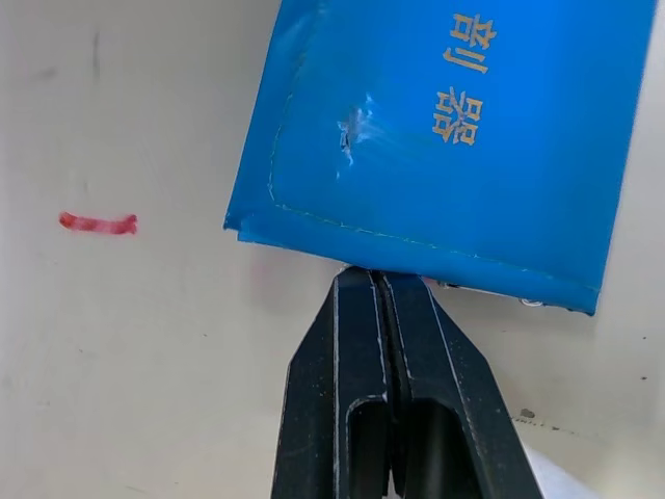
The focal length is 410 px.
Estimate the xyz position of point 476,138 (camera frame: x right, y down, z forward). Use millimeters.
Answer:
(34, -25, 94)

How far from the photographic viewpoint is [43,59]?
0.106 meters

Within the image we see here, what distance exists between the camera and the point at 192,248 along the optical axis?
10.9cm

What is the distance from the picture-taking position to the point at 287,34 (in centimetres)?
8.9

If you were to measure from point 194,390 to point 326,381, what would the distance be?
2.45 inches

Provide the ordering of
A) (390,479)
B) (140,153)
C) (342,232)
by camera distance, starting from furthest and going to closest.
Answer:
(140,153), (342,232), (390,479)

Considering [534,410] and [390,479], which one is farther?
[534,410]

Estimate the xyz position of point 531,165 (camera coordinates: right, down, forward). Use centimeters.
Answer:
(4.7, -1.9, 9.5)

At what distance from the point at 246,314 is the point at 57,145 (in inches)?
2.61

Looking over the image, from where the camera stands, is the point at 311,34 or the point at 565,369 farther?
the point at 565,369

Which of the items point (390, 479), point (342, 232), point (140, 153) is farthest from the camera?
point (140, 153)

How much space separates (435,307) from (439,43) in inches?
2.34

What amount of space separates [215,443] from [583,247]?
0.106 meters

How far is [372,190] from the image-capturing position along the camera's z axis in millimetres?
89

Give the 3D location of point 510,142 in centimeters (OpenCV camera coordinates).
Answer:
(4.2, -2.4, 9.4)

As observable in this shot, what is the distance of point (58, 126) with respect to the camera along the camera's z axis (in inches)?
4.19

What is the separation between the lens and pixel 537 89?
9.7 cm

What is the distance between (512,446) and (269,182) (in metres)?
0.062

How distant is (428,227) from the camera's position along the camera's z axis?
90 millimetres

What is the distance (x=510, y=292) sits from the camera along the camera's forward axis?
92 millimetres

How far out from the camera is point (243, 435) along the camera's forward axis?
0.109m

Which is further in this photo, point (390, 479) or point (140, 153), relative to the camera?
point (140, 153)

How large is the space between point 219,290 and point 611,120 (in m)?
0.110
